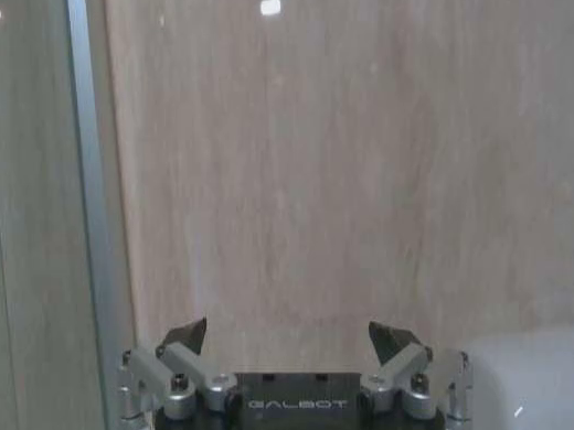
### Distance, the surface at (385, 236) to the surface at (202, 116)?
Just about 232 mm.

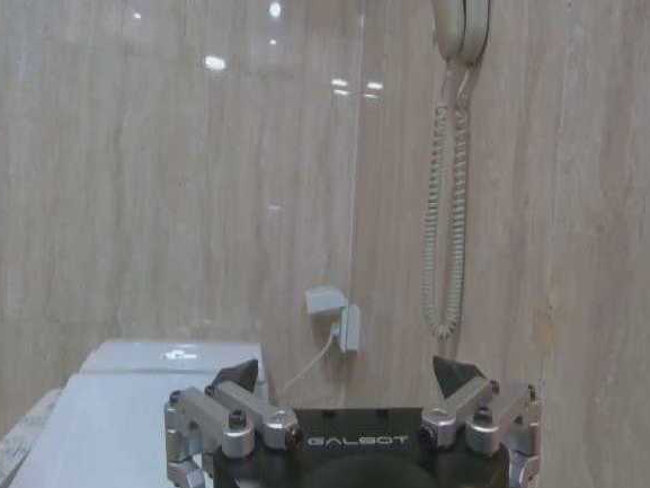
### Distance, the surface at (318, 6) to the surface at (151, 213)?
Just about 661 mm.

